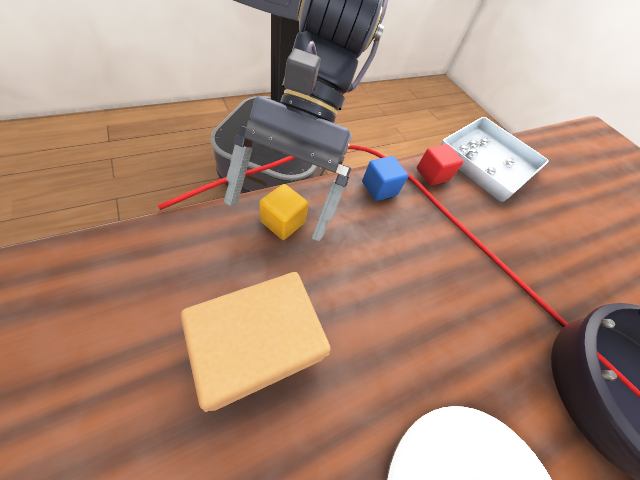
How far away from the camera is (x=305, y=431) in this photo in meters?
0.287

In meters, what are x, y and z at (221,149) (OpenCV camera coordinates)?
(-0.407, -0.374, 1.159)

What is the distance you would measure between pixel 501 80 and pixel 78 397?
8.591 ft

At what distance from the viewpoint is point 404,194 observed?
489mm

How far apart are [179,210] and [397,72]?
2.286 m

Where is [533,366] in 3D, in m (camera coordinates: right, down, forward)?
(0.274, 0.162, 0.359)

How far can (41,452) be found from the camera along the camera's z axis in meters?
0.250

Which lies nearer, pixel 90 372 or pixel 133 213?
pixel 90 372

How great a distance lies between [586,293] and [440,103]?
205.7 centimetres

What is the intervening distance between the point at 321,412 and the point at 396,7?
7.306 feet

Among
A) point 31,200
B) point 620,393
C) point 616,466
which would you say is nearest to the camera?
point 616,466

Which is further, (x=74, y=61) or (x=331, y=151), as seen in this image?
(x=74, y=61)

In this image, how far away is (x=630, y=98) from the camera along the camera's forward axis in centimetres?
144.7

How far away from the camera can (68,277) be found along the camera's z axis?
0.332 meters

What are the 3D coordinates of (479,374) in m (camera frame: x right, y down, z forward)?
(0.196, 0.165, 0.344)

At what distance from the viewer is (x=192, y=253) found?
371mm

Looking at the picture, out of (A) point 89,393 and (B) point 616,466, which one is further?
(B) point 616,466

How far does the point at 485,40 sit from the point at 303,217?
8.009 feet

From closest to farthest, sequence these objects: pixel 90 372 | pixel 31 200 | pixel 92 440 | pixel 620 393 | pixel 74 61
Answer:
pixel 92 440, pixel 90 372, pixel 620 393, pixel 31 200, pixel 74 61

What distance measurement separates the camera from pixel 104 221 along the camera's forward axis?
46.57 inches

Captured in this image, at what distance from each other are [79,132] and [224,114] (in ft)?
2.376

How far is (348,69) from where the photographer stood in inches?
11.44

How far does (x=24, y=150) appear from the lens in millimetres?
1313
